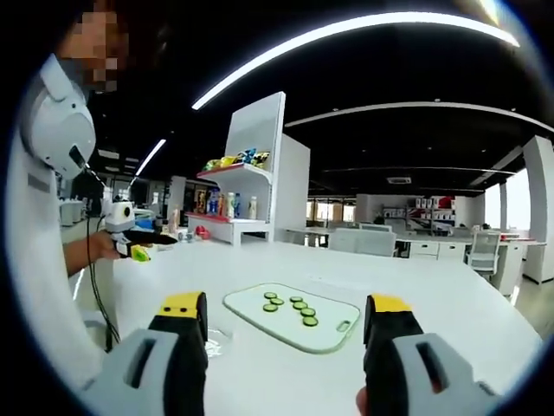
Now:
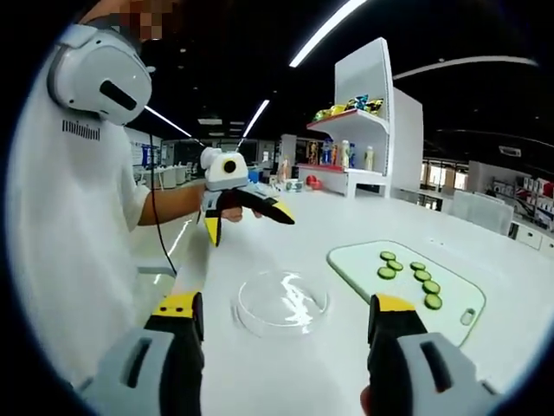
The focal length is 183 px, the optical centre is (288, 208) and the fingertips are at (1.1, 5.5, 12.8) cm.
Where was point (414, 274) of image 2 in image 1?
[293, 305]
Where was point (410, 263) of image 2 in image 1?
[290, 298]
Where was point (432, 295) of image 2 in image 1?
[309, 317]
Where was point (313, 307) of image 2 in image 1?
[221, 337]
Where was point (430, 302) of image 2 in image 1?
[307, 322]
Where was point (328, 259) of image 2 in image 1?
[224, 303]
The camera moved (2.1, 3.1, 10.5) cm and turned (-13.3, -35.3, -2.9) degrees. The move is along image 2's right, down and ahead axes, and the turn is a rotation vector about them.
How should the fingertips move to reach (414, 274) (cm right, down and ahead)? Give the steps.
Match in image 1: (293, 305)
Lens distortion: too large to triangulate
Estimated depth ≈ 23.9 cm
Right of the camera ≈ 21.1 cm
Down from the camera ≈ 11.1 cm
From the fingertips = (right, down, depth) − fingertips = (21.1, 11.1, 23.9) − (1.1, 5.5, 12.8) = (20.0, 5.6, 11.1) cm
Is that point where the fingertips would close? no
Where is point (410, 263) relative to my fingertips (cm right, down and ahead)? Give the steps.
Match in image 1: (290, 298)
Lens distortion: too large to triangulate
Estimated depth ≈ 27.2 cm
Right of the camera ≈ 22.6 cm
Down from the camera ≈ 10.3 cm
From the fingertips = (right, down, depth) − fingertips = (22.6, 10.3, 27.2) − (1.1, 5.5, 12.8) = (21.5, 4.8, 14.4) cm
Is that point where the fingertips would close? no
